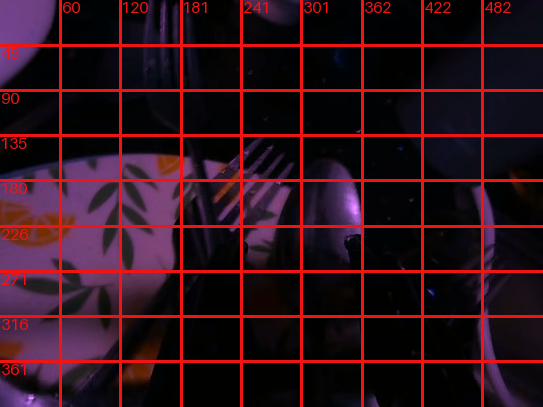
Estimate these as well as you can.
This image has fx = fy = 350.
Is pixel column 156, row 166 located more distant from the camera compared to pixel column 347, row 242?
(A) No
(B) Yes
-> B
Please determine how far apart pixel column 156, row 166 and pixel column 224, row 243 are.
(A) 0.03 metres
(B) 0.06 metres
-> B
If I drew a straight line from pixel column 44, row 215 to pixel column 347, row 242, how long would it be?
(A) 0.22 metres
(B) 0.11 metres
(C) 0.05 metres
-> B
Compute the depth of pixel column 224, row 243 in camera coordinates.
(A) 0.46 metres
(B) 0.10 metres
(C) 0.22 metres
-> B
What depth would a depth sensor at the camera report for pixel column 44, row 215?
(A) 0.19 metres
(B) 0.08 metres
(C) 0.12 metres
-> C
